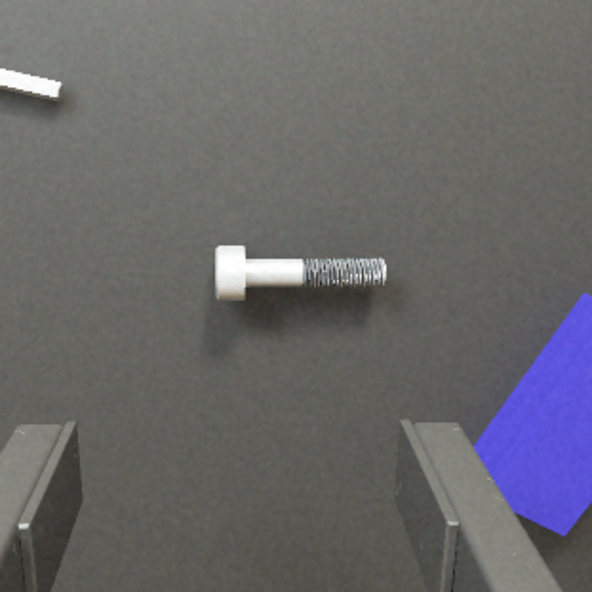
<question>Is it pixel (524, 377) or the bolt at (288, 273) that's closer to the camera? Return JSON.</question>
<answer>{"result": "bolt at (288, 273)"}</answer>
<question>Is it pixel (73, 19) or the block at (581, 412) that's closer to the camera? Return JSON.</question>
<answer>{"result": "pixel (73, 19)"}</answer>
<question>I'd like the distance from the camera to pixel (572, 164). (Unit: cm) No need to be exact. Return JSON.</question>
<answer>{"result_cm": 22}</answer>
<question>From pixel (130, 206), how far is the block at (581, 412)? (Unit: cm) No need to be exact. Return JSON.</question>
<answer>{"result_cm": 17}</answer>
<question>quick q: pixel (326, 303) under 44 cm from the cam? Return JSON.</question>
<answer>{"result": true}</answer>
